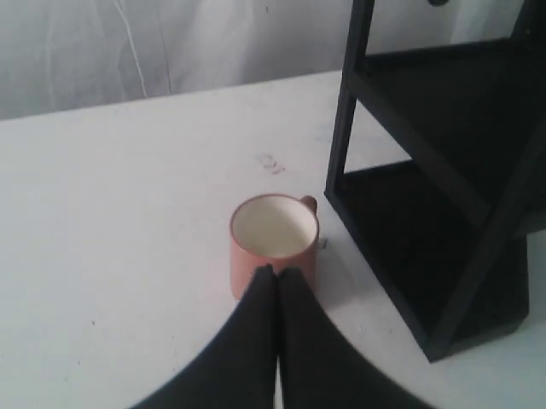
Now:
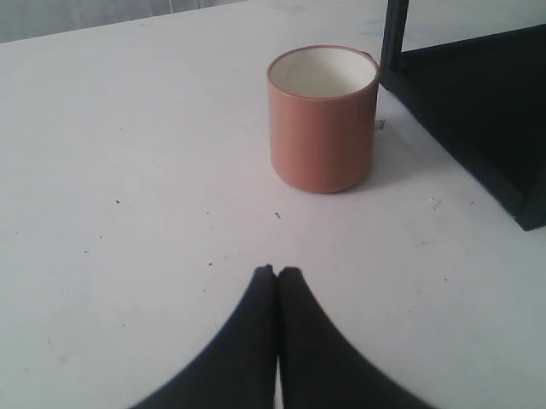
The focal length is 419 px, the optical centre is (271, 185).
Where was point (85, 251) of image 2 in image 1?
[65, 378]
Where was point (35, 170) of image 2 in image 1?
[16, 285]
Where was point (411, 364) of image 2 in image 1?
out of view
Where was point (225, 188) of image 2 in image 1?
[189, 311]
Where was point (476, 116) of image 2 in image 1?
[400, 244]
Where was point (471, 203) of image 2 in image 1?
[390, 332]
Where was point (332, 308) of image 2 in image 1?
out of view
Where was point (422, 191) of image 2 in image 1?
[353, 318]
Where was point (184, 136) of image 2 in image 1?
[154, 250]
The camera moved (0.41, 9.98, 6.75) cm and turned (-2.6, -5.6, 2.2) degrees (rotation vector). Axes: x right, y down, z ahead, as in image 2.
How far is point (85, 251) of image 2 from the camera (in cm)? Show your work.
In image 1: (65, 378)
Lens distortion: small
Corrected for the turn = (65, 378) rotated by (2.6, 5.6, -2.2) degrees = (124, 355)
Disparity in y = 355 - 251 = 104 px
Pixels from centre = 355 - 185 = 170 px
Depth = (focal length * move down - pixels from centre * move ahead) / disparity = (419 * 9.98 - 170 * 6.75) / 104 = (4181.62 - 1147.5) / 104 = 3034.12 / 104 = 29.2 cm
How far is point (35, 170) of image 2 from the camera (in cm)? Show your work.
In image 1: (16, 285)
Lens distortion: small
Corrected for the turn = (16, 285) rotated by (2.6, 5.6, -2.2) degrees = (75, 269)
Disparity in y = 269 - 170 = 99 px
Pixels from centre = 269 - 185 = 84 px
Depth = (focal length * move down - pixels from centre * move ahead) / disparity = (419 * 9.98 - 84 * 6.75) / 99 = (4181.62 - 567) / 99 = 3614.62 / 99 = 36.5 cm
